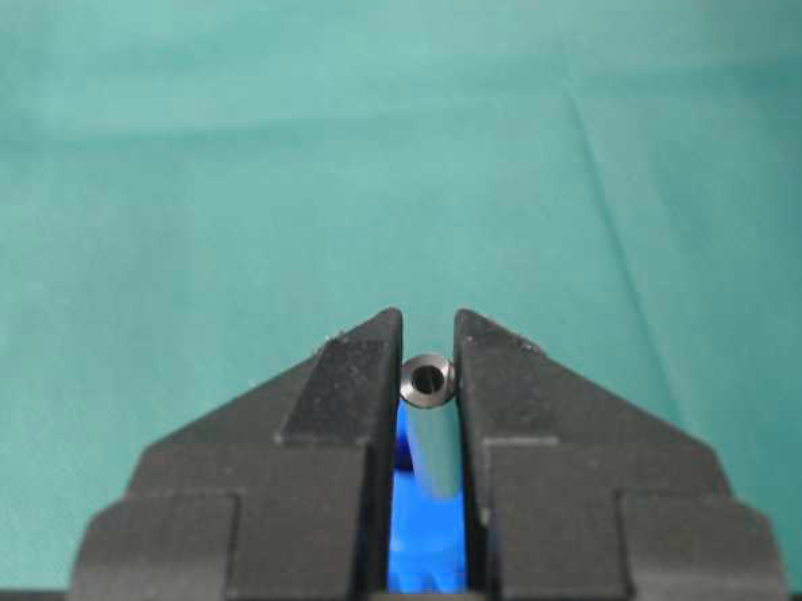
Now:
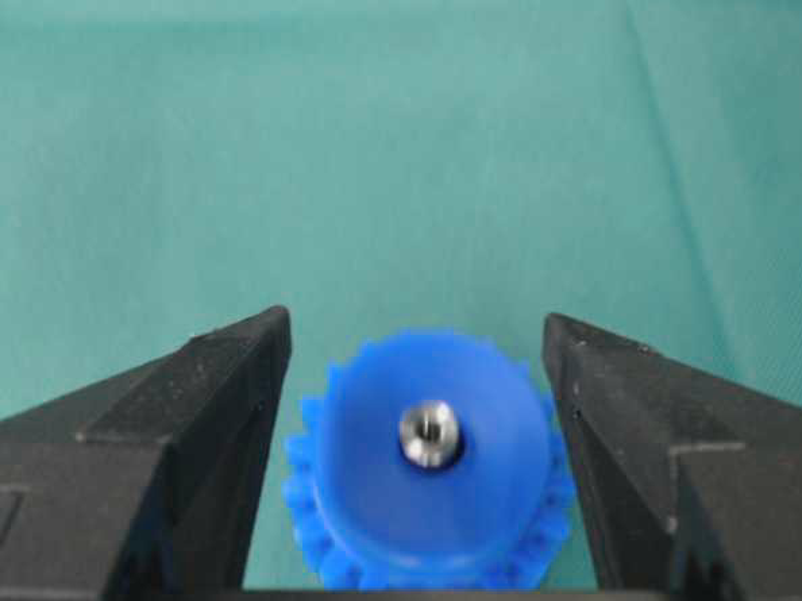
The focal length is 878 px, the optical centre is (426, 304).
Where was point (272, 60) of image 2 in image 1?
[275, 157]
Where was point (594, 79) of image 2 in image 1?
[547, 163]
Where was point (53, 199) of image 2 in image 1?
[95, 280]
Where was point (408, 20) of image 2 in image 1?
[389, 120]
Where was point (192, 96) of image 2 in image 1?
[209, 190]
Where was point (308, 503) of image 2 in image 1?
hidden
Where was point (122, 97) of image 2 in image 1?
[150, 193]
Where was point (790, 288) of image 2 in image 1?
[715, 332]
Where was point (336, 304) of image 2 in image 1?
hidden
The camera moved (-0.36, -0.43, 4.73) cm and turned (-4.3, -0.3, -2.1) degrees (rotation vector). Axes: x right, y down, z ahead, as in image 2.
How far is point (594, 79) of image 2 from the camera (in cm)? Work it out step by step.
In image 1: (547, 163)
Lens distortion: small
Corrected for the turn = (547, 163) rotated by (4.3, 0.3, 2.1) degrees = (560, 99)
Parallax in x = 560 - 594 = -34 px
Pixels from centre = 560 - 426 = 134 px
Depth = (focal length * move right - pixels from centre * move ahead) / parallax = (878 * (-0.36) - 134 * 4.73) / (-34) = (-316.08 - 633.82) / (-34) = -949.9 / (-34) = 27.9 cm
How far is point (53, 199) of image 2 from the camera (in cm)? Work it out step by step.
In image 1: (95, 280)
Lens distortion: small
Corrected for the turn = (95, 280) rotated by (4.3, 0.3, 2.1) degrees = (101, 202)
Parallax in x = 101 - 53 = 48 px
Pixels from centre = 101 - 426 = -325 px
Depth = (focal length * move right - pixels from centre * move ahead) / parallax = (878 * (-0.36) - (-325) * 4.73) / 48 = (-316.08 - (-1537.25)) / 48 = 1221.17 / 48 = 25.4 cm
